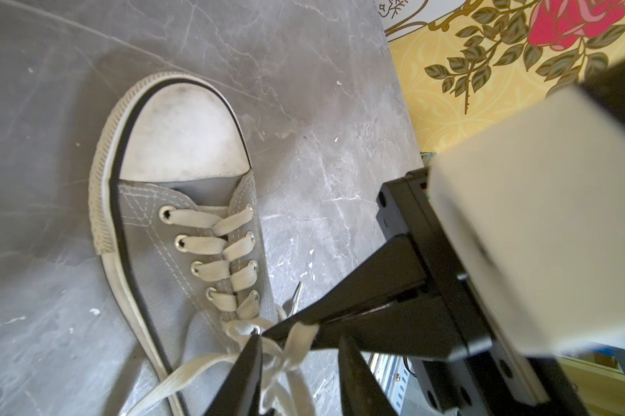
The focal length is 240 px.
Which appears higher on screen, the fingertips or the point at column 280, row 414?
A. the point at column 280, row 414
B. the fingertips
B.
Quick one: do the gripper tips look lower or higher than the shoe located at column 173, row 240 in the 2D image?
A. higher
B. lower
B.
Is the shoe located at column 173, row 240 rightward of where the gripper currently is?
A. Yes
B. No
B.
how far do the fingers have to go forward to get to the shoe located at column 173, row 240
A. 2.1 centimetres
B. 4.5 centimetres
B.
